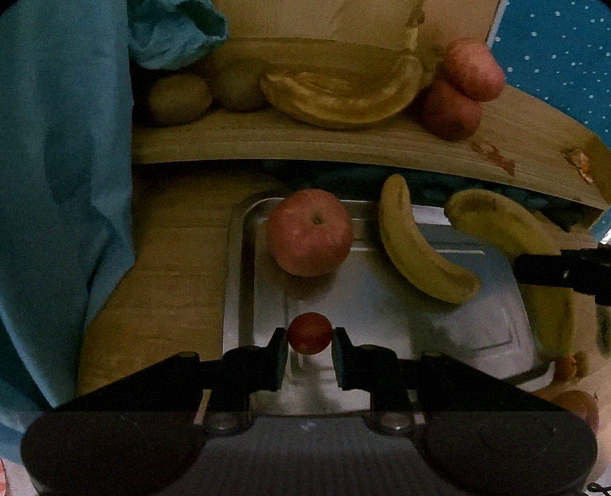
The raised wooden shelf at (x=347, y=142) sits 25 centimeters from the camera.
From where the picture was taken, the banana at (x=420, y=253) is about 23 centimeters away.
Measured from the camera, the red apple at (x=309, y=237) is 19 centimeters away.
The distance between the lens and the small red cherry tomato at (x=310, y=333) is 15 centimeters.
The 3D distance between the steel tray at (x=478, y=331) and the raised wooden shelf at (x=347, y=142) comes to 21 centimeters.
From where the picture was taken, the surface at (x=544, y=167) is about 29 centimeters away.
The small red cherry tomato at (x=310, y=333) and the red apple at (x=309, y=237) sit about 7 centimeters from each other.
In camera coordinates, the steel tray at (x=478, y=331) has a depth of 22 centimeters.
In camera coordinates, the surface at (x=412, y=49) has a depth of 21 centimeters.
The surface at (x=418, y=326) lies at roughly 22 centimeters from the camera.
